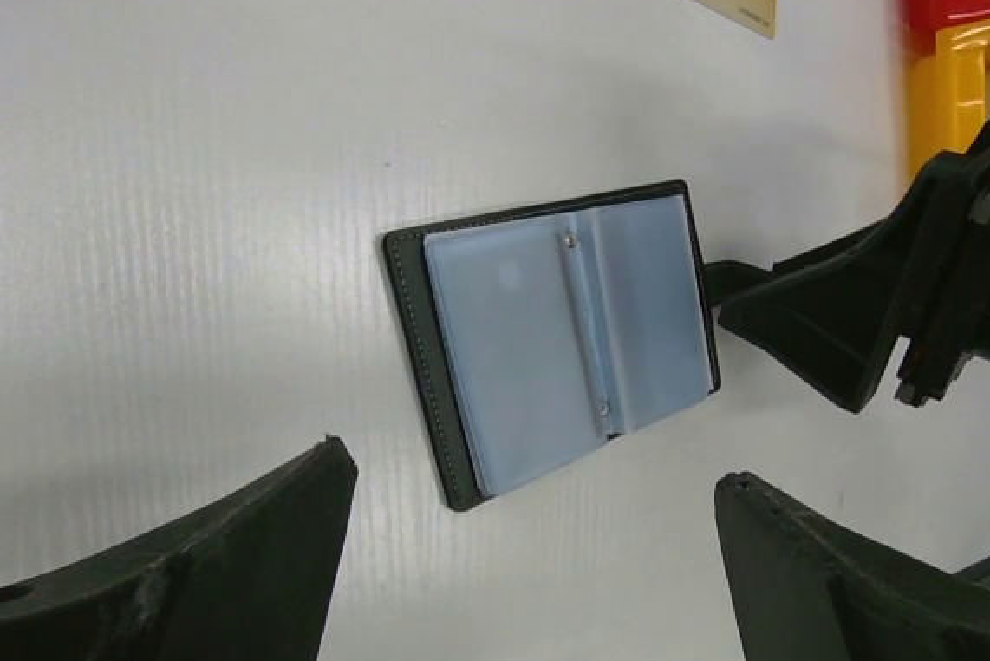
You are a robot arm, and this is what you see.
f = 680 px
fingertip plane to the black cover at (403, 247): 10.7 cm.
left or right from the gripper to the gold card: Right.
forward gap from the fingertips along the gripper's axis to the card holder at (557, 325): 11.4 cm.
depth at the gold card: 34.7 cm.
